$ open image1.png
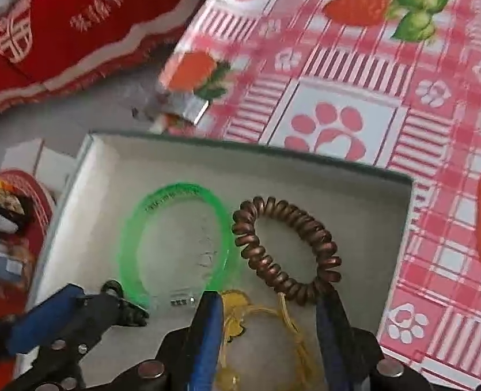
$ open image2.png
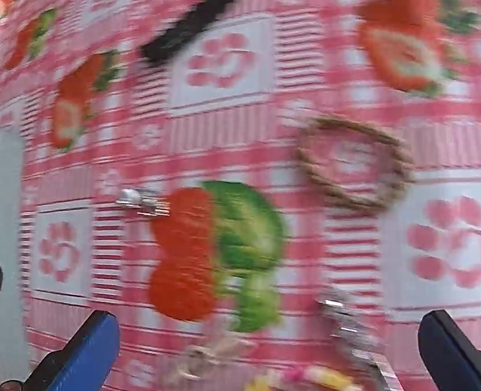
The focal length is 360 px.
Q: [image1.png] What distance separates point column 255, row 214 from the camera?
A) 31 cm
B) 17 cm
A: B
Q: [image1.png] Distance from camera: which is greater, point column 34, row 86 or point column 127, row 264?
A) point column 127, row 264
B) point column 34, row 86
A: B
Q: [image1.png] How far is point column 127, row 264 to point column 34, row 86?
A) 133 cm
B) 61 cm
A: A
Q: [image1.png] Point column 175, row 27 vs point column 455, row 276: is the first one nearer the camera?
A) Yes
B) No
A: B
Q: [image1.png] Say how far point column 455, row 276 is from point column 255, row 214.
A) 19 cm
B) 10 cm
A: B
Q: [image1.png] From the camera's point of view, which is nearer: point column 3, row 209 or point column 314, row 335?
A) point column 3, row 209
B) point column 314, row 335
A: B
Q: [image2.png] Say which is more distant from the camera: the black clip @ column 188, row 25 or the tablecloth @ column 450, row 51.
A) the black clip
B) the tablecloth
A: A
